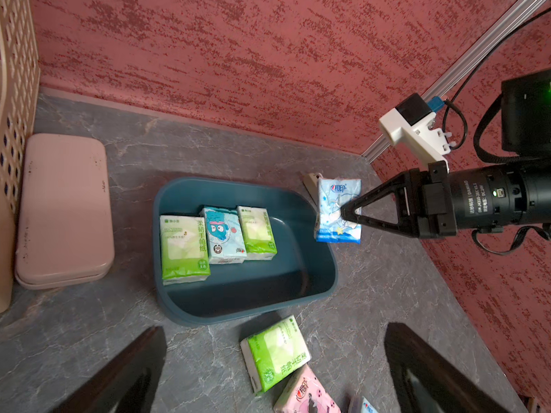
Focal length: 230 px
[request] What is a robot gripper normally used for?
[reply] It is used for grasping and moving objects.
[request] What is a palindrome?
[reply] A palindrome is a word or phrase that reads the same forwards and backwards.
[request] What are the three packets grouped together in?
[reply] A dark teal bin
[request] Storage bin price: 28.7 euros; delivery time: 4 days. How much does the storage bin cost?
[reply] 28.7 euros
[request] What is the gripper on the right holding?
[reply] A light blue and white packet
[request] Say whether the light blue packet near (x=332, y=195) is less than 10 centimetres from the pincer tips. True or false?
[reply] False.
